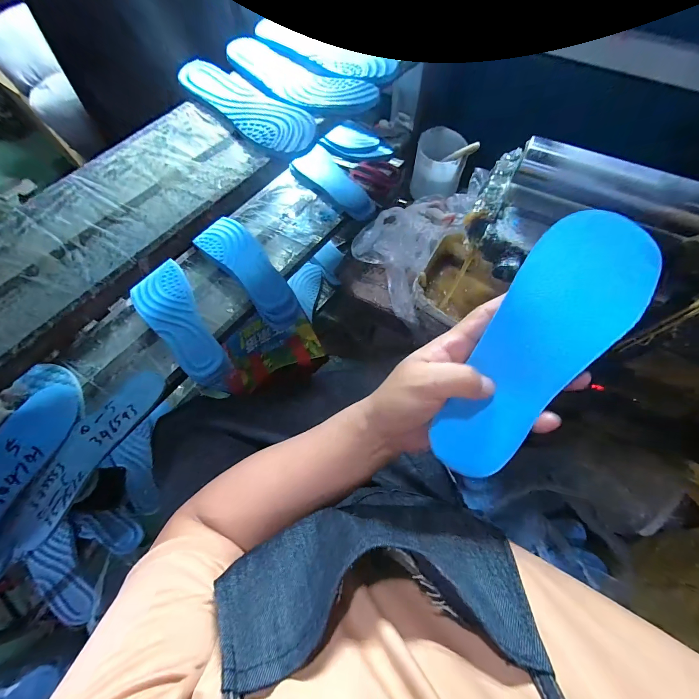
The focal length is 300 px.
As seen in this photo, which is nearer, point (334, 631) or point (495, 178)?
point (334, 631)

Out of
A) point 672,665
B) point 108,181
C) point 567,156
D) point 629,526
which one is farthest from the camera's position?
point 629,526

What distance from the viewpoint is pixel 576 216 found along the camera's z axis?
0.247m

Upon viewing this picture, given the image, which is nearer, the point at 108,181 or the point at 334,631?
the point at 334,631

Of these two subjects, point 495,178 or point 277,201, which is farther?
point 277,201

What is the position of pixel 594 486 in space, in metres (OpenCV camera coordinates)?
(0.502, 0.280, 0.618)

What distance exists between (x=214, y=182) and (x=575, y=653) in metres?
0.515

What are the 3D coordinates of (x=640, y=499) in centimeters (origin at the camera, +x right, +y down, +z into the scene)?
(54.4, 28.0, 56.4)

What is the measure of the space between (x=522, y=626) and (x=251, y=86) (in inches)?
26.04

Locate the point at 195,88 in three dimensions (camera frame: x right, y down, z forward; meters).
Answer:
(-0.221, -0.374, 0.433)

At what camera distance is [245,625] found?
17.3 centimetres

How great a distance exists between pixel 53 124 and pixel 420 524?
1.169 m

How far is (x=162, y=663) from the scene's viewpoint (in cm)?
16.9

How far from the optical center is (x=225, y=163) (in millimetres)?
397

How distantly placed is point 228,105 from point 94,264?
295 mm

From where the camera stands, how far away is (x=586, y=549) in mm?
608

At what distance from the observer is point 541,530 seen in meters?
0.634

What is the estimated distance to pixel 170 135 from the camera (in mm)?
418

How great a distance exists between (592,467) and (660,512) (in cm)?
11.0

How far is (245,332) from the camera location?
22.07 inches

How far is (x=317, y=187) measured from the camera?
2.048ft

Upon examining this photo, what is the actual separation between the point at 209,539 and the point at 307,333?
0.408 m

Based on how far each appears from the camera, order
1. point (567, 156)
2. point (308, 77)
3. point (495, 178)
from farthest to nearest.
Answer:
point (308, 77)
point (495, 178)
point (567, 156)
